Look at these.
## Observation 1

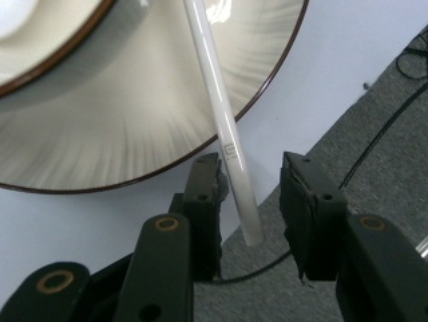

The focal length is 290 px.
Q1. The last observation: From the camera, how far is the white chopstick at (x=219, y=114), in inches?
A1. About 4.2 in.

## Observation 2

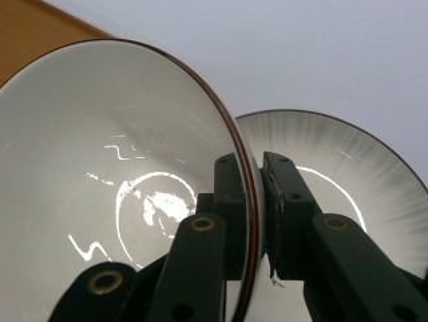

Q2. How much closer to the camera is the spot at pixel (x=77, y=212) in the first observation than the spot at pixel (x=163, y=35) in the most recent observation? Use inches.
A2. 5.6 in.

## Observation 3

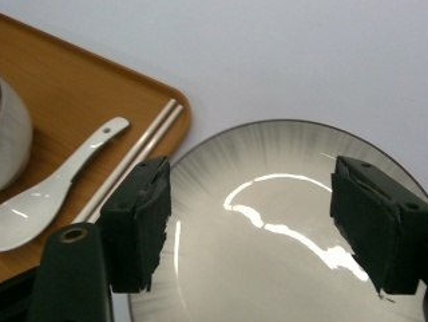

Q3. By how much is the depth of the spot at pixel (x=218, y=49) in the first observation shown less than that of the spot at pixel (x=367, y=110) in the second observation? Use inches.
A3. 4.0 in.

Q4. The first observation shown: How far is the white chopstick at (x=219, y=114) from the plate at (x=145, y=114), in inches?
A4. About 1.4 in.

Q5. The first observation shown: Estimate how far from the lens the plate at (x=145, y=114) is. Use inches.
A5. About 4.9 in.

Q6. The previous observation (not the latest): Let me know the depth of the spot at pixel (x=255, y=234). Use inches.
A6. About 3.0 in.

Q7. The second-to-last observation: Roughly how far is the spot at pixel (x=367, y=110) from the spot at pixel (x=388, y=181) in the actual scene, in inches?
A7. About 2.7 in.

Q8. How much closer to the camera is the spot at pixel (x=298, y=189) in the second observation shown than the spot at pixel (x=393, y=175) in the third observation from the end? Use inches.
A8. 29.9 in.

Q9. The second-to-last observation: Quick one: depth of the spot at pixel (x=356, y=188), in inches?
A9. About 7.7 in.

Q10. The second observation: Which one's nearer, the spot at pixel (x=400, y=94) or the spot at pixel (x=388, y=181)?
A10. The spot at pixel (x=388, y=181).

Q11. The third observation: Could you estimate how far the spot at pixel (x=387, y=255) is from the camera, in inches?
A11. About 2.7 in.

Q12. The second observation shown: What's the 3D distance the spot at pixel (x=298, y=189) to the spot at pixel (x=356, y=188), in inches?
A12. About 5.4 in.

